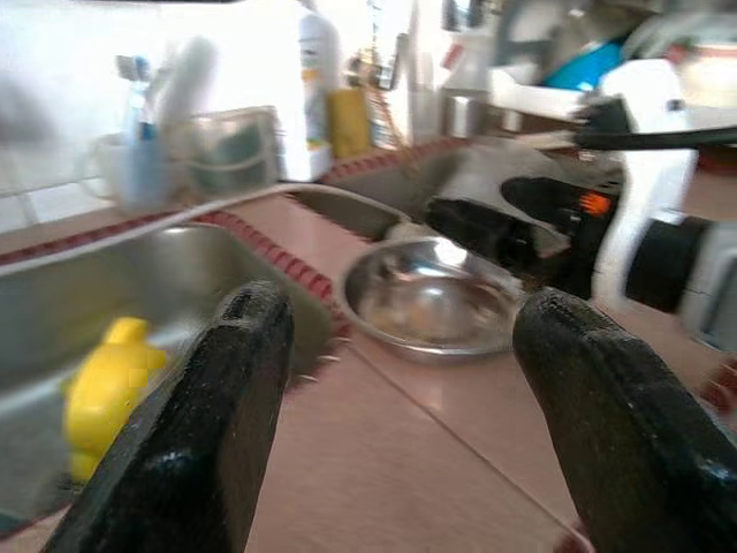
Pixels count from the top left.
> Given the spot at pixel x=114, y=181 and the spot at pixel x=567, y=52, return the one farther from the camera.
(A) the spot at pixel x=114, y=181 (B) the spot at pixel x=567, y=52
B
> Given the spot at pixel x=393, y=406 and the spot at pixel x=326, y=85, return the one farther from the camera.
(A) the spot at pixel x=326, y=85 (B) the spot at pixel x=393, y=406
A
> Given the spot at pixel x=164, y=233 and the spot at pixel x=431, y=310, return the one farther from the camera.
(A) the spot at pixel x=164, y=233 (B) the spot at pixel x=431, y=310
A
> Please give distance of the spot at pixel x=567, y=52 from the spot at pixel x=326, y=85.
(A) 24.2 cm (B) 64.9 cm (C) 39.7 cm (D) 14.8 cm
C
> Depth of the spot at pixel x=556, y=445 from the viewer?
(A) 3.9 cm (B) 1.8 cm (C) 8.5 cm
C
